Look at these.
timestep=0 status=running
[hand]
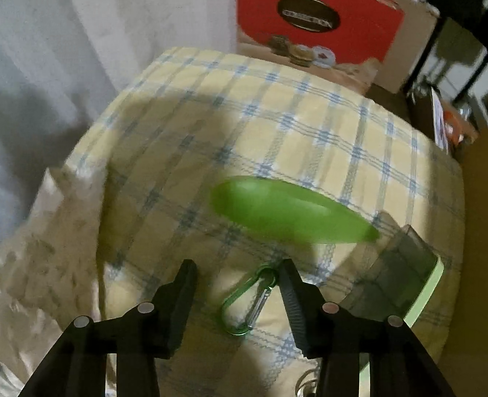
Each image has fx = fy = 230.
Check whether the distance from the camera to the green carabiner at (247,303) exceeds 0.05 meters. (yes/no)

yes

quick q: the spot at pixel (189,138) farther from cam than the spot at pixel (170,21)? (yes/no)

no

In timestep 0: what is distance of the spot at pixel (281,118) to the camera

0.162 meters

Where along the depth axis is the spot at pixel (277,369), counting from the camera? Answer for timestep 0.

0.099 meters

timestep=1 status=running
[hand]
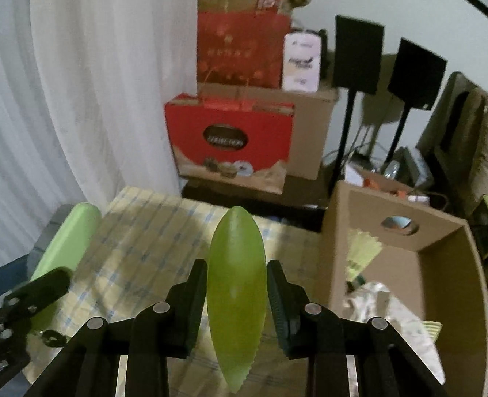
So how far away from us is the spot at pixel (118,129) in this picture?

0.371 meters

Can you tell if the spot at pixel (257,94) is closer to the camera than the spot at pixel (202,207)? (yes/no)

no

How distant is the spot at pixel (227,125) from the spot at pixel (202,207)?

0.262 meters

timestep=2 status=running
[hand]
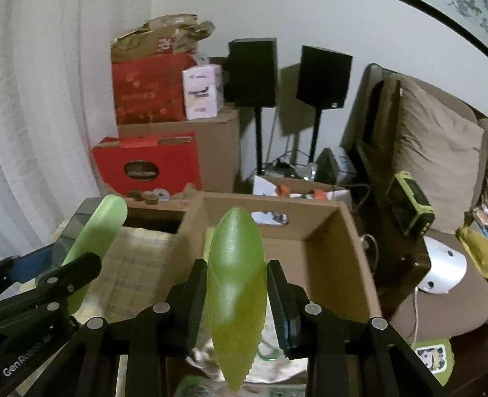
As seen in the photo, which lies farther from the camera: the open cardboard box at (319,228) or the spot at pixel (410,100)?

the spot at pixel (410,100)

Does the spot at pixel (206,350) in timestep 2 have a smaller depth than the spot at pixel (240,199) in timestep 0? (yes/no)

no

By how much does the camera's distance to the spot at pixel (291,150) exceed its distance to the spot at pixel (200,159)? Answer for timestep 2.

0.393 meters

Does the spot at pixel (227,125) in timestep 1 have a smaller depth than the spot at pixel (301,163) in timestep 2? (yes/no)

yes

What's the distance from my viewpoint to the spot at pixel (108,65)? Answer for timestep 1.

0.288 meters

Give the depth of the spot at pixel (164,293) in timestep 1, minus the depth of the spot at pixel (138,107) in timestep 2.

-0.350 meters

